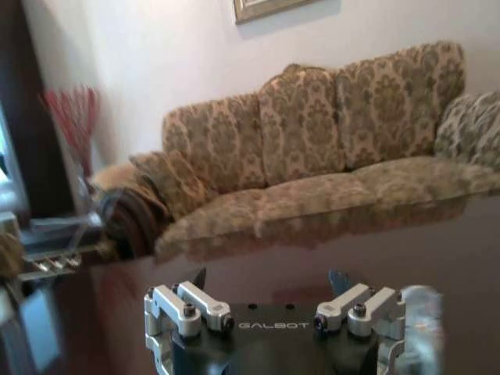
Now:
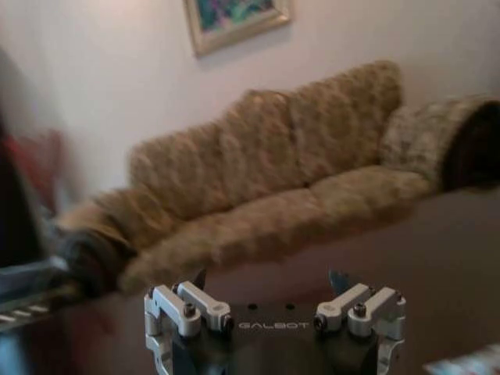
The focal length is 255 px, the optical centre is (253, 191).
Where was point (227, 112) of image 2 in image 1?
[268, 84]
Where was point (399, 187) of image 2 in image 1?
[467, 178]
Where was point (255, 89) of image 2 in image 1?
[298, 63]
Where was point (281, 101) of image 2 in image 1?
[327, 78]
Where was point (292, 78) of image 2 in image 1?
[338, 55]
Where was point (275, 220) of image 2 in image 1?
[323, 200]
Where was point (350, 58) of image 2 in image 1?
[404, 38]
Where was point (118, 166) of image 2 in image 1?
[151, 131]
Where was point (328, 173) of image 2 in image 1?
[374, 160]
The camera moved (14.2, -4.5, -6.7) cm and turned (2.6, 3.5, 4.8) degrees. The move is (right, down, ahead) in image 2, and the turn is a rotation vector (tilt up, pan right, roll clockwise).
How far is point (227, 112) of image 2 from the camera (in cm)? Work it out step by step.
Same point in image 1: (268, 84)
Lens distortion: small, but non-square pixels can throw off triangulation
Depth by eye ≈ 186.6 cm
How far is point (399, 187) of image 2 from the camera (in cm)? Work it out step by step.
Same point in image 1: (467, 178)
Lens distortion: small
Without the rotation = (467, 178) rotated by (-2.6, -3.5, -4.8) degrees = (440, 174)
Disparity in x = 440 − 399 = 41 px
Pixels from centre = 440 − 253 = 187 px
Depth = (focal length × move right − pixels from centre × move ahead) ÷ disparity = (255 × 14.2 − 187 × (-6.7)) ÷ 41 = (3621 − (-1252.9)) ÷ 41 = 4873.9 ÷ 41 = 118.9 cm
